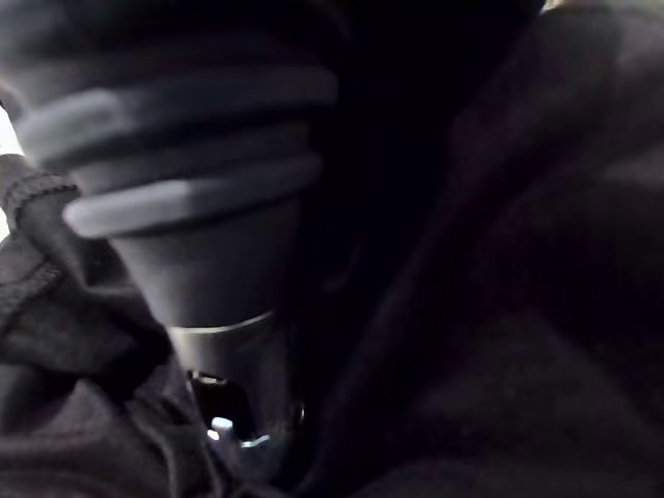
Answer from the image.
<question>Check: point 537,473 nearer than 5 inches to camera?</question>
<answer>yes</answer>
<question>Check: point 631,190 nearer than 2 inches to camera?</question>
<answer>no</answer>
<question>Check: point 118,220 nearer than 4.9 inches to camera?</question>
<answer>yes</answer>
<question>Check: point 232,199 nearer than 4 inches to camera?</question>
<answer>yes</answer>
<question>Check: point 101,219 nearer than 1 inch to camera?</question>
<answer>no</answer>
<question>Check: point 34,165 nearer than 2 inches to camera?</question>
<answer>no</answer>
